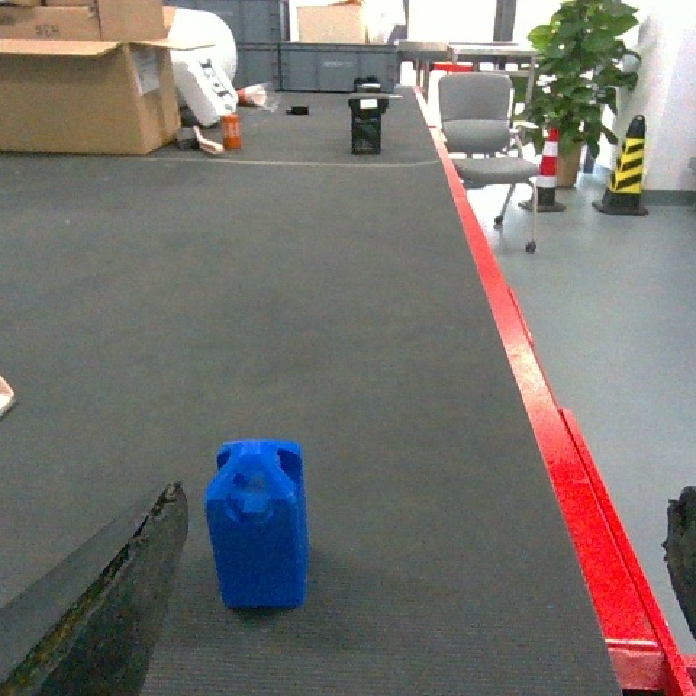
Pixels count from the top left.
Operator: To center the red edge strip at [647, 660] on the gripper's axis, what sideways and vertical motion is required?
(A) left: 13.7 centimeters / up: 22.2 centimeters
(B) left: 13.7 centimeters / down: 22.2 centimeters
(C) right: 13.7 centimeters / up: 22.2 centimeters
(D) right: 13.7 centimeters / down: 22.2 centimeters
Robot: (D)
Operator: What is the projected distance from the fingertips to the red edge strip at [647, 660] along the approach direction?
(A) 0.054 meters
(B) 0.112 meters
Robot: (B)
